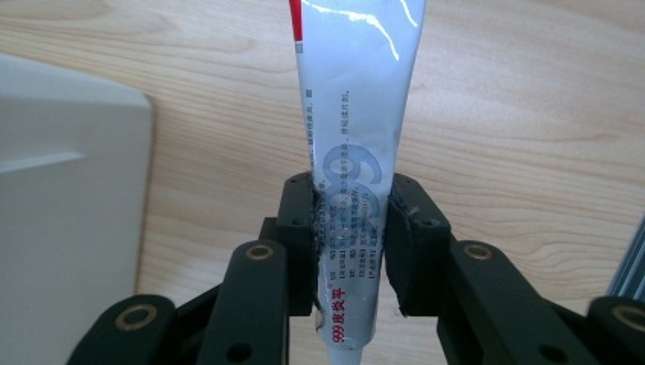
Prompt: nearer the camera? point (434, 245) or the light wooden tabletop at (533, 114)
Response: point (434, 245)

Prompt: How far does the camera sit from point (378, 20), in cm? Digits only.
Response: 7.0

Prompt: Camera-to-point (210, 342) range, in cm? Digits only.
Response: 4.9

